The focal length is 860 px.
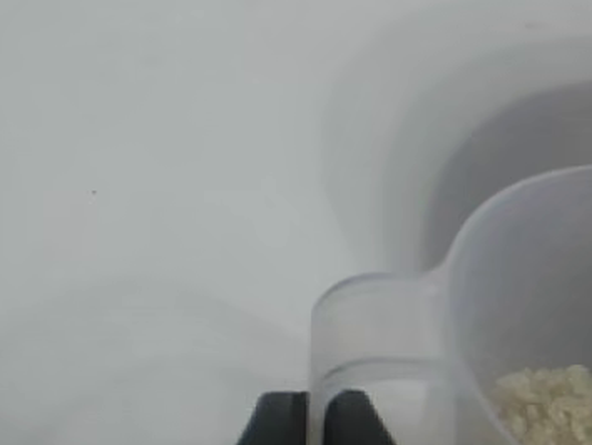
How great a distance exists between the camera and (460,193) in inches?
9.68

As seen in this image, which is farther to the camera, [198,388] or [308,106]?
[308,106]

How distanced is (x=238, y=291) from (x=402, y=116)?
0.09 metres

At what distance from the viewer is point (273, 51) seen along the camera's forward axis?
277mm

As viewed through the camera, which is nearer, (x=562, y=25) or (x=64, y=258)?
(x=64, y=258)

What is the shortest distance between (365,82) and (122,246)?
0.10 meters

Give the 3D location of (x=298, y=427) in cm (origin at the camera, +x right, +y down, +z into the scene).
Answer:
(0.0, 2.5, 10.5)

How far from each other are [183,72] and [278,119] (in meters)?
0.03

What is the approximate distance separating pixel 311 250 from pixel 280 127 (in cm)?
4.7

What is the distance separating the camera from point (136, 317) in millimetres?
198

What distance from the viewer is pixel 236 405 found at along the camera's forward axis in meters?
0.19

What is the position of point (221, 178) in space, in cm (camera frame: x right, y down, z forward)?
(-2.0, -1.2, 23.4)

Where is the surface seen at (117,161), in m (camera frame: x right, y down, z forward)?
(-0.047, -0.016, 0.232)

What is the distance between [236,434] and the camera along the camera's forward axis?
0.18 m

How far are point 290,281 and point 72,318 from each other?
52 millimetres

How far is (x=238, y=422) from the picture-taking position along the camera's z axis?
0.600ft

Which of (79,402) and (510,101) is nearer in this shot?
(79,402)

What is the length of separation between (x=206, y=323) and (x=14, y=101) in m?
0.09

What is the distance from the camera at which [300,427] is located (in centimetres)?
10.5

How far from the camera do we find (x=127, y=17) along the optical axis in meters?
0.28

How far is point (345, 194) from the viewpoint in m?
0.24
